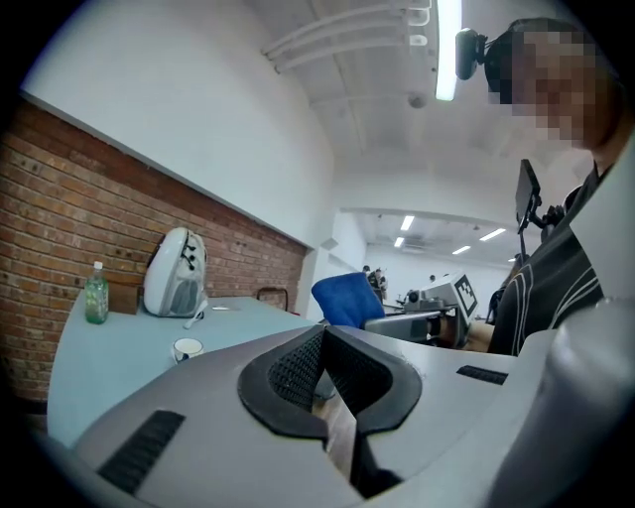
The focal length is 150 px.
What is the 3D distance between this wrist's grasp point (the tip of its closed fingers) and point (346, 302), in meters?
0.053

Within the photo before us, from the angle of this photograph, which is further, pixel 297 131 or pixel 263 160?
pixel 297 131

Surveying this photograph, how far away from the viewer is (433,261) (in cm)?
496.4

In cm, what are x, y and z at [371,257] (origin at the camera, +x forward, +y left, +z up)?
(578.5, -200.5, -17.9)

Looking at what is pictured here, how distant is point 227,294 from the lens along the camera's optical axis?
107.9cm

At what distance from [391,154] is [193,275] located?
2.881 metres

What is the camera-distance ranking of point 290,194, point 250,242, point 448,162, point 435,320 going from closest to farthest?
point 435,320 → point 250,242 → point 290,194 → point 448,162

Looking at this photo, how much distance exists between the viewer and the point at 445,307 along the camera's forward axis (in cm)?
15.0

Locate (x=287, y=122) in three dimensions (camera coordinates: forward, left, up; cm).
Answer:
(119.0, 33.7, 129.8)

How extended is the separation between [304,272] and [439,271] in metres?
5.440

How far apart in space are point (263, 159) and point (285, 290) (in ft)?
4.672

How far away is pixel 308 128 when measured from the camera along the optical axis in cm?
153.1

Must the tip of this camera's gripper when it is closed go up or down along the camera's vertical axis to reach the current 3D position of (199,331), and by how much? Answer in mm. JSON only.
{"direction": "down", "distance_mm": 277}

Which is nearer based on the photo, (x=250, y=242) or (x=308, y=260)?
(x=250, y=242)

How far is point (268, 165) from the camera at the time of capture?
1121 mm

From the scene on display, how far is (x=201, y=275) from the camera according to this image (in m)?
0.588

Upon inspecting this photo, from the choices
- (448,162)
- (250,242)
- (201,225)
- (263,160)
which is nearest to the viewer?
(201,225)

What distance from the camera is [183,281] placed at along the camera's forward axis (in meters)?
0.502

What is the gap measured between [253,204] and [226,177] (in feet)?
0.974

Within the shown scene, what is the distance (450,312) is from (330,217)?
2117 millimetres

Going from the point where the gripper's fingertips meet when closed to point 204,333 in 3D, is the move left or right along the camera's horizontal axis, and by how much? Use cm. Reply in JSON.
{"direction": "left", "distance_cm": 48.9}

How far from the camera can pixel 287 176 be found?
4.512ft

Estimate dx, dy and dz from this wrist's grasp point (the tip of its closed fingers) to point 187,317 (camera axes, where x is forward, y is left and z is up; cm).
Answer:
(42.3, 63.8, -24.8)

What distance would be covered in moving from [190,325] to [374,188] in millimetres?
2499

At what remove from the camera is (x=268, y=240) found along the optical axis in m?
1.468

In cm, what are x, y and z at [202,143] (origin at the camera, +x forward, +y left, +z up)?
(60.5, 67.3, 62.6)

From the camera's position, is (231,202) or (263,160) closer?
(231,202)
